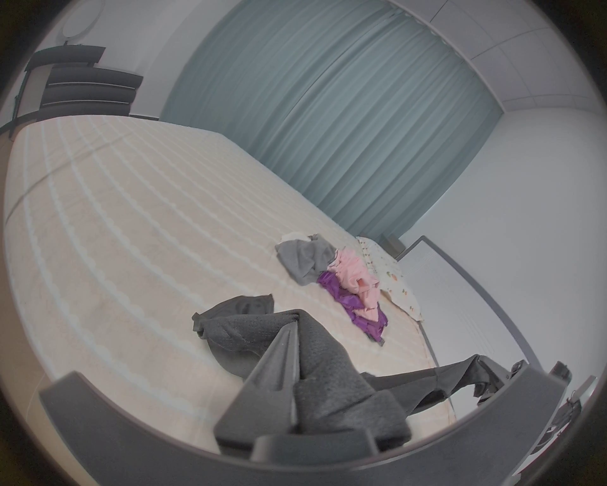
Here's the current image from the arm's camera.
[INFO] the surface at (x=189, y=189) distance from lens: 41.5 cm
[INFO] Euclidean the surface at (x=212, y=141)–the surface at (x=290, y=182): 84.2 cm
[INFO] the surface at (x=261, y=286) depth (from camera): 35.2 cm
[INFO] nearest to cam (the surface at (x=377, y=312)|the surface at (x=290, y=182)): The surface at (x=377, y=312)
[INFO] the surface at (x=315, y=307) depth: 41.8 cm
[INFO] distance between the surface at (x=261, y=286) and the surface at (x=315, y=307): 15.9 cm
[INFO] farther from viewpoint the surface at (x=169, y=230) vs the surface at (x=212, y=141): The surface at (x=212, y=141)
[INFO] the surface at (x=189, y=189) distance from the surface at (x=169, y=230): 19.9 cm
